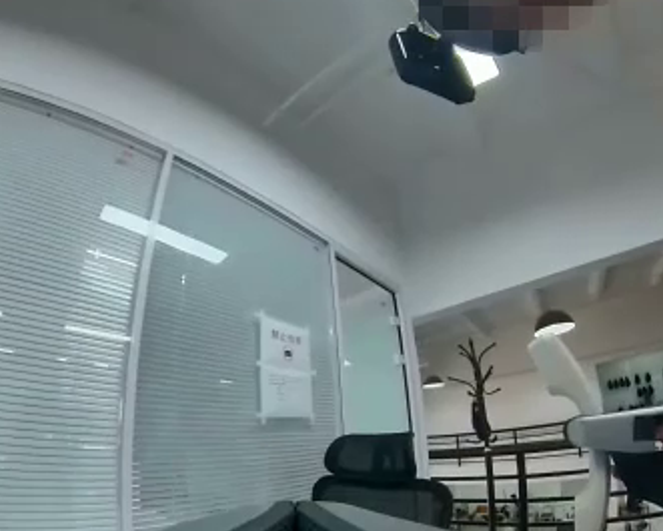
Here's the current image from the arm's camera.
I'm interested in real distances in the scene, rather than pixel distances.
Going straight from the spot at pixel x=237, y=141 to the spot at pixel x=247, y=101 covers 0.46 metres.
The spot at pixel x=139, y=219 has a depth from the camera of 1.05 metres.
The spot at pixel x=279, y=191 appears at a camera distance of 1.80 metres.
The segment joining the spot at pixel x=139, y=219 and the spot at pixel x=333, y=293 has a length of 1.10 metres.
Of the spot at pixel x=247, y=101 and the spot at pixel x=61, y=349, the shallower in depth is the spot at pixel x=61, y=349.
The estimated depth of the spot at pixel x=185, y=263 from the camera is 1.12 metres.
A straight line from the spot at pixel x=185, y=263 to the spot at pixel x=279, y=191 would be 0.85 metres long.
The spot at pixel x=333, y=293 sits 1.78 metres from the camera.
